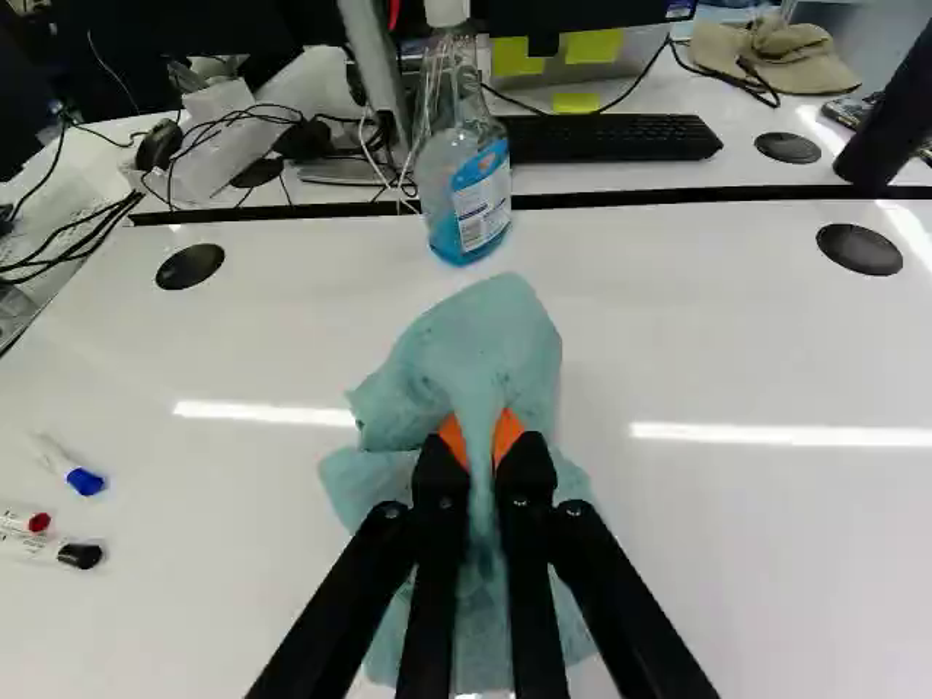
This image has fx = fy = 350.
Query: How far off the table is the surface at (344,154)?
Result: 1.1 inches.
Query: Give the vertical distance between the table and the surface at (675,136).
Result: 1.2 inches.
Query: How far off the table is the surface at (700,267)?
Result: 0.0 inches.
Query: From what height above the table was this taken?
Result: 11.3 inches.
